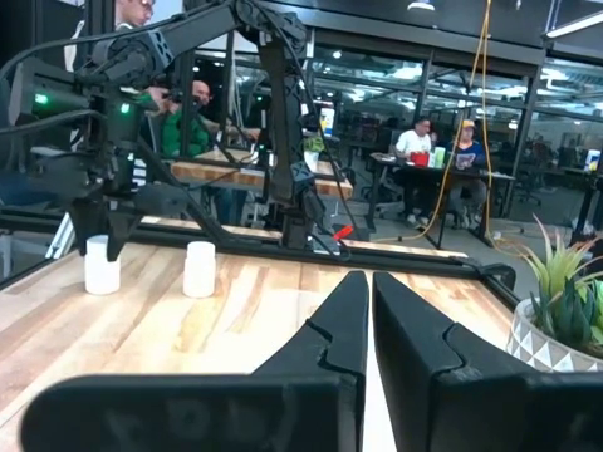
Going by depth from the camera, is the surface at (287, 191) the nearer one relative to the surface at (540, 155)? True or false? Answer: True.
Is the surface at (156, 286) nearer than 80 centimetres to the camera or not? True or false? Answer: True.
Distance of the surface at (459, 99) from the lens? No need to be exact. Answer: I'd say 374 centimetres.
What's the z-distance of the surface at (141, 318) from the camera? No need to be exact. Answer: I'd estimate 51 centimetres.
